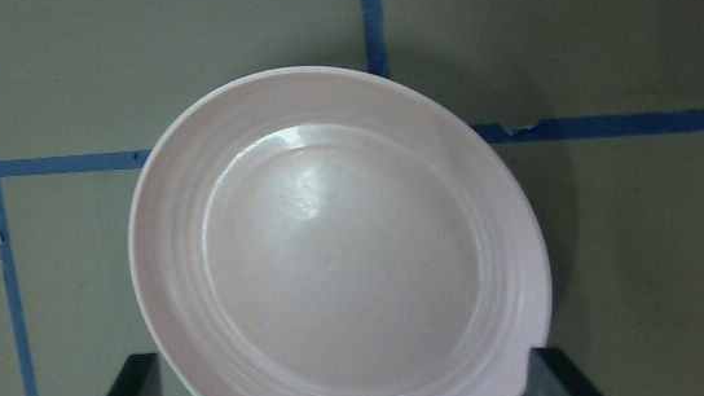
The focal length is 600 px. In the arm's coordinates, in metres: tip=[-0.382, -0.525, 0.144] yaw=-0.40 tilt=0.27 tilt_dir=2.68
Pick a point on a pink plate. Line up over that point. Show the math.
Pink plate: at (337, 250)
Spot straight below the gripper: (399, 235)
Gap right in the picture ≈ -0.032 m
Gap up in the picture ≈ -0.009 m
Picture right, in the arm's axes = (cos(yaw), sin(yaw)) = (cos(-0.40), sin(-0.40)) = (0.921, -0.389)
Picture up, in the arm's axes = (-sin(yaw), cos(yaw)) = (0.389, 0.921)
Move = gap right × picture right + gap up × picture up = -0.032 × (0.921, -0.389) + (-0.009) × (0.389, 0.921) = (-0.033, 0.004) m
New position = tip + move = (-0.382, -0.525) + (-0.033, 0.004) = (-0.415, -0.521) m
Distance to move = √((-0.033)² + 0.004²) = 0.033 m
Lined up before moving (within 0.02 m)? 0.033 ≥ 0.02, so no
